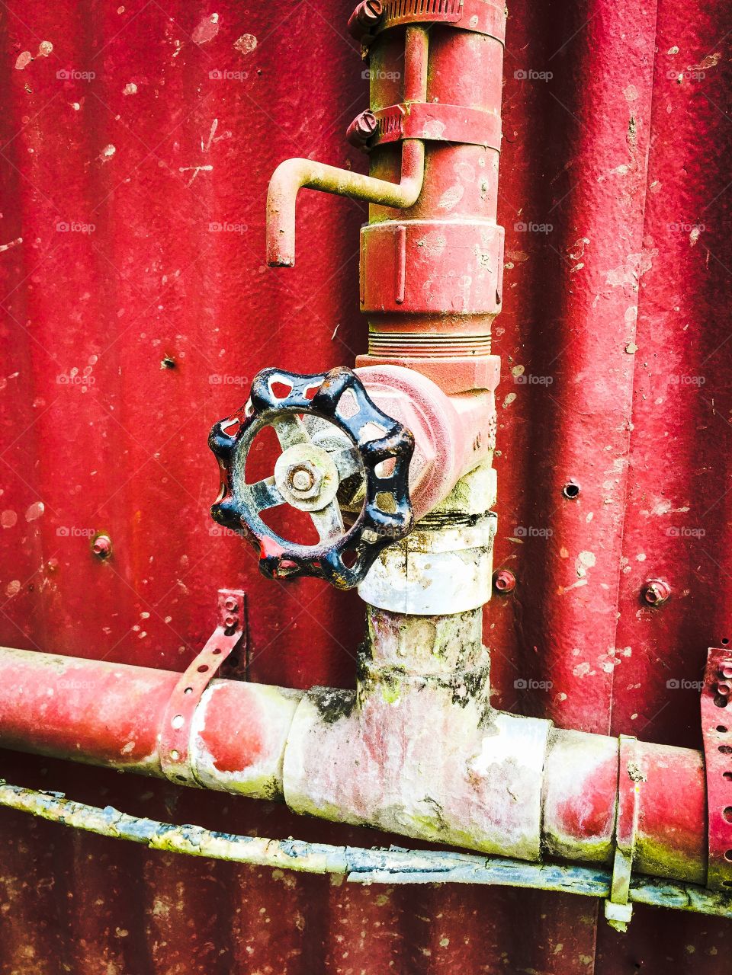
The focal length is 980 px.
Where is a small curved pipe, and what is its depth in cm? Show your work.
Pixel: (337, 185)
Endpoints: (267, 218), (422, 162)
Span in the image = √((422 − 267)² + (218 − 162)²) = 165 px
Real span ≈ 5.8 cm
Depth = focal length × real span ÷ span in the image = 980 × 5.8 ÷ 165 = 34.4 cm
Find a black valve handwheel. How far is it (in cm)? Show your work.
Pixel: (316, 474)
Endpoints: (274, 369), (359, 581)
Span in the image = √((359 − 274)² + (581 − 369)²) = 228 px
Real span ≈ 7.5 cm
Depth = focal length × real span ÷ span in the image = 980 × 7.5 ÷ 228 = 32.2 cm
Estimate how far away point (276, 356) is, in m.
0.500
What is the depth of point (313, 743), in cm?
43.1
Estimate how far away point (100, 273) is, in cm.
51.7
